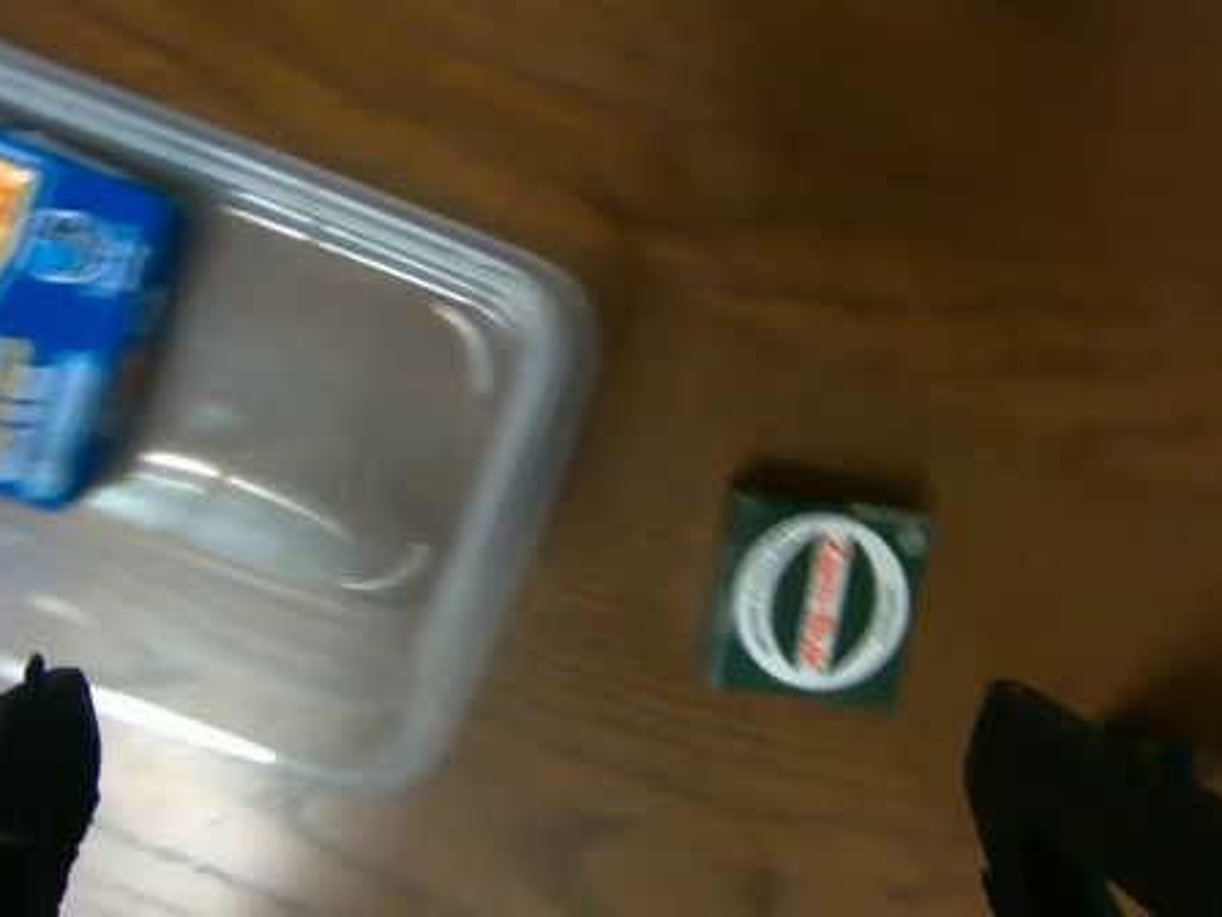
distance from the container at 274,579 to the dark green Zam-Buk box at 825,536 is roughly 7.2 inches
To grasp the dark green Zam-Buk box at 825,536, the gripper must open about 2.5 inches.
The picture puts the container at 274,579 at a depth of 11.8 inches.
The dark green Zam-Buk box at 825,536 sits 11.0 inches from the camera.
